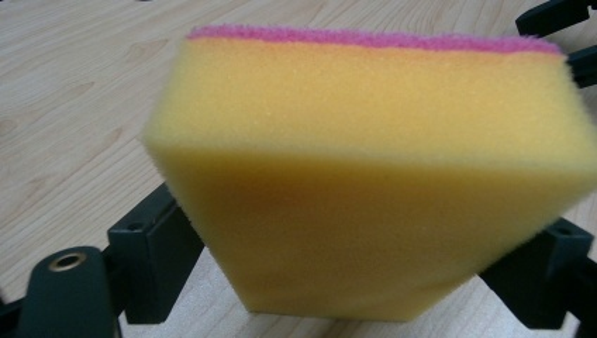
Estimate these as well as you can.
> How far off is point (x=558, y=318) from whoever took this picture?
approx. 6.6 cm
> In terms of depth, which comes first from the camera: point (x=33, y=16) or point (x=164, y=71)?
point (x=164, y=71)
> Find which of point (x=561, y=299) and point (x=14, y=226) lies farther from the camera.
point (x=14, y=226)
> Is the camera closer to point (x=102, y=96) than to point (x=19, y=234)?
no
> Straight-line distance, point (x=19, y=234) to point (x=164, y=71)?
approx. 13.6 cm
